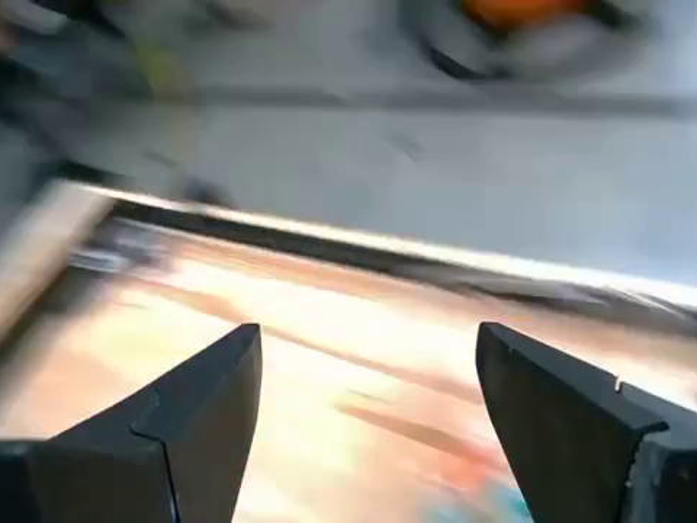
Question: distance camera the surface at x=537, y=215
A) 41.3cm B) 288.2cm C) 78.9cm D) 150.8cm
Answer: D

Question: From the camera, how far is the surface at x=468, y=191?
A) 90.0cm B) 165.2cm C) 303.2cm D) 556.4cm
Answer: B

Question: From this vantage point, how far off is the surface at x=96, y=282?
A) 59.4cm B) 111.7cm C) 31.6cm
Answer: A

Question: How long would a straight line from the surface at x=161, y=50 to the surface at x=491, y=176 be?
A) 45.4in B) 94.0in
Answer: B

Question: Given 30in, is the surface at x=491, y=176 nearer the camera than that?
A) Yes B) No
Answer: B

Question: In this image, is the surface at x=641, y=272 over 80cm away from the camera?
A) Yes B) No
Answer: A

